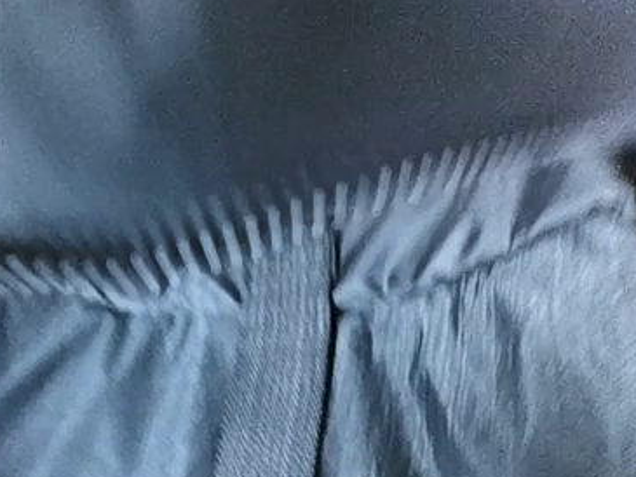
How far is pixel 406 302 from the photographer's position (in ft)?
0.717

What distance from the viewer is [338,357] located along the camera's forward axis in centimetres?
21.6

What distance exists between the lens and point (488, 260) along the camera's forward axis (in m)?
0.212

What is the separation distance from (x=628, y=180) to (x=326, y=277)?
4.77 inches

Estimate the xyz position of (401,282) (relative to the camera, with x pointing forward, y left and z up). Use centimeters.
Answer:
(21.8, -3.1, -1.6)

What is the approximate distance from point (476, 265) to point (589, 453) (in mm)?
79

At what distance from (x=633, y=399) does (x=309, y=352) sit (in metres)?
0.119

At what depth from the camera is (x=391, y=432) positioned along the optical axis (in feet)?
0.658

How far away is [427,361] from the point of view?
0.209 m

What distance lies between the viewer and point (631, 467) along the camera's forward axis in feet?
0.559

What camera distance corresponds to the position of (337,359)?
21.6cm

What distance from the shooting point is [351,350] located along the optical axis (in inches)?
8.53

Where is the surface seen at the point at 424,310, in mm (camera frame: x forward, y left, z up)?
(216, -39, -26)

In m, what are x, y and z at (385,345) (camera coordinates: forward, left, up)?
(0.216, -0.025, -0.039)

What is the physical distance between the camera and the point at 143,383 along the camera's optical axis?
24.2cm

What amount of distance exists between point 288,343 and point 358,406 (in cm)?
3.5

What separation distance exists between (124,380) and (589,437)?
191 millimetres
